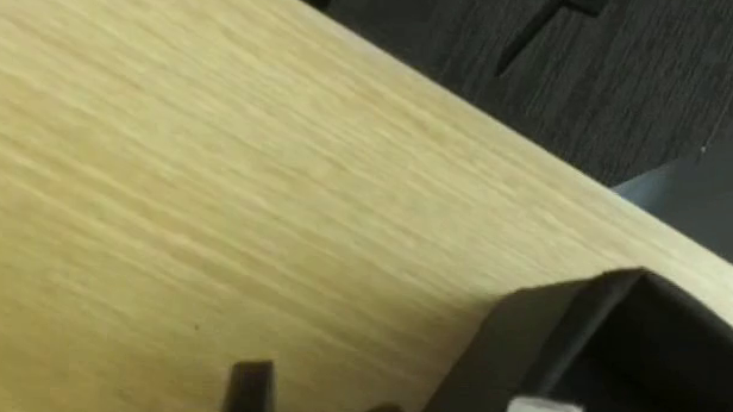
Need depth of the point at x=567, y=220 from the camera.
From the lens, the point at x=567, y=220 is about 28.0 centimeters away.
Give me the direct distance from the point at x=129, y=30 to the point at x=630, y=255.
The segment joining the point at x=129, y=30 and the point at x=630, y=255 has a length of 17.0 centimeters.
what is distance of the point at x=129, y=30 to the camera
In this image, the depth of the point at x=129, y=30 is roughly 25.5 centimeters.
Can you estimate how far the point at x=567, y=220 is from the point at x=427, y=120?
Going straight from the point at x=427, y=120 to the point at x=567, y=220 covers 5.5 centimeters.
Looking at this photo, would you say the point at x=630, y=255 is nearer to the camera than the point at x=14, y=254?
no
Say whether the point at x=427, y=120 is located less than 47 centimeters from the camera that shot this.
yes
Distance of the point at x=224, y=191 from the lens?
The point at x=224, y=191 sits 25.3 centimeters from the camera.
